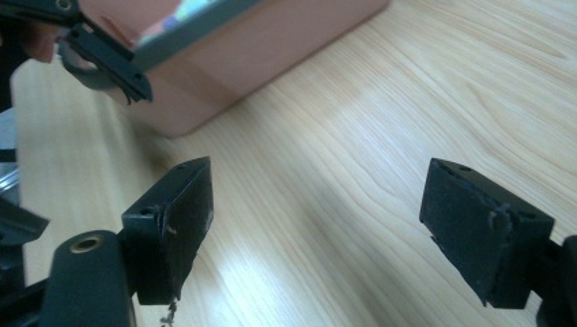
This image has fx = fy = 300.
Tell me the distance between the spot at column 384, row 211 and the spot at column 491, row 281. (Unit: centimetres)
11.3
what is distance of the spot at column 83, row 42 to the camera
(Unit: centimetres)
14.6
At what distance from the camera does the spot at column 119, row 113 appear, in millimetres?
283
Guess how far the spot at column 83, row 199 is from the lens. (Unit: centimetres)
24.6
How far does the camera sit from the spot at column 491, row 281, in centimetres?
7.0
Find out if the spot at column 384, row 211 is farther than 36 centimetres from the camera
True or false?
False.
